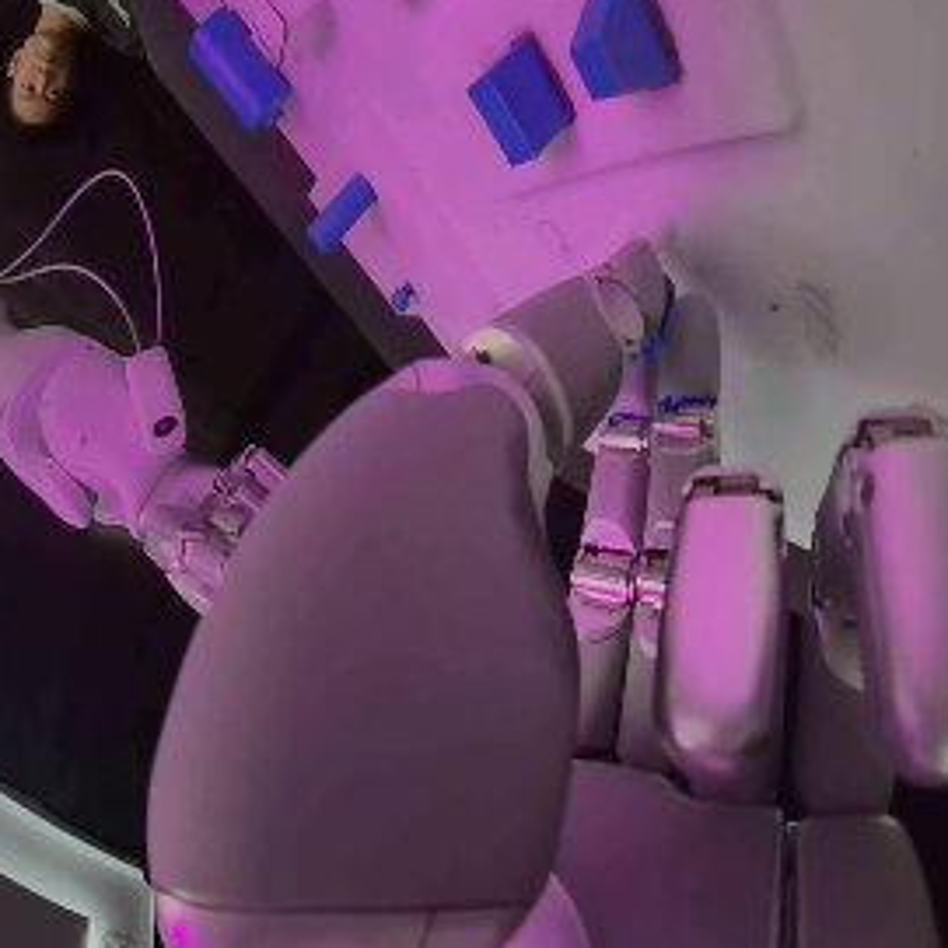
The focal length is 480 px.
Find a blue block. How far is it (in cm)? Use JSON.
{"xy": [522, 103], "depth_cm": 10.4}
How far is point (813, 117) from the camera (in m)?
0.08
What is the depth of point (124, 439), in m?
0.26
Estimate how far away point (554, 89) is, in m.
0.11
